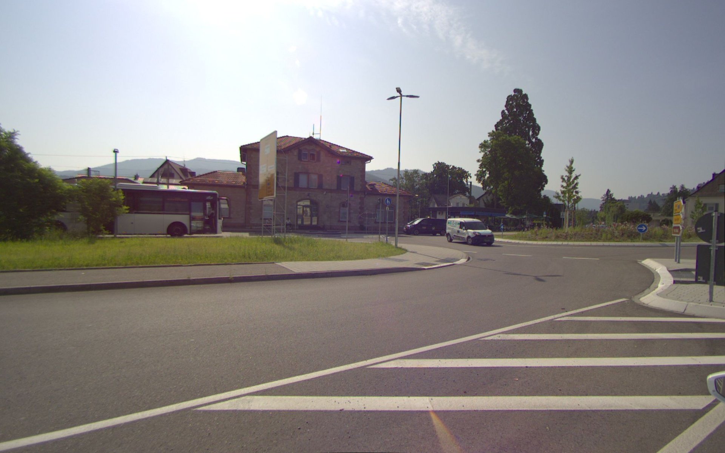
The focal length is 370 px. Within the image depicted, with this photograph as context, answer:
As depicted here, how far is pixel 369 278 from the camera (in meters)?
10.4

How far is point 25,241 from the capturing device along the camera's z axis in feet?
43.7

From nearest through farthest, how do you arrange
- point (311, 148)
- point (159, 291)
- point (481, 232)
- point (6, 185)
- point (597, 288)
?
point (159, 291) → point (597, 288) → point (6, 185) → point (481, 232) → point (311, 148)

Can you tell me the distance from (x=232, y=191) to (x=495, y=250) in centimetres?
3112

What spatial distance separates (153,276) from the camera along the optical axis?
29.3 ft

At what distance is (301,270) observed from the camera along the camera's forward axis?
434 inches

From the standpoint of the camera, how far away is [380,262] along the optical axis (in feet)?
43.0

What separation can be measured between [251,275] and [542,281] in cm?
802

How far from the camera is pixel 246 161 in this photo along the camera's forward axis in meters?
41.4

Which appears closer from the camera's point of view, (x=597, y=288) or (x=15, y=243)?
(x=597, y=288)

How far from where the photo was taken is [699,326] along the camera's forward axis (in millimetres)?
5563

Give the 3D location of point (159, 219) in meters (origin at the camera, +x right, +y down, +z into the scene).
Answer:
(-12.62, -0.55, 22.82)

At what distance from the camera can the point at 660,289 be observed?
805cm

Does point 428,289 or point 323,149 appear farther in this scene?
point 323,149

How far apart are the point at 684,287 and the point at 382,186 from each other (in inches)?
1552

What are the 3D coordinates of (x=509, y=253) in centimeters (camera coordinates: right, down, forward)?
(702, 114, 1807)

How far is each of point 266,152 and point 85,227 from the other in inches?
378

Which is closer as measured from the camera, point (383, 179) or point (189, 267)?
point (189, 267)

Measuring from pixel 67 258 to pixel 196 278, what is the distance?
3.86 meters

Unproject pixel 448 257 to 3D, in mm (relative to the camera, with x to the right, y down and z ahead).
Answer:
(3600, 1167, 16179)

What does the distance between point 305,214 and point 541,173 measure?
5725 cm

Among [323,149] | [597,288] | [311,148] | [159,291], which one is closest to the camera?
[159,291]

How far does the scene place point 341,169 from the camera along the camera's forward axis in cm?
4490
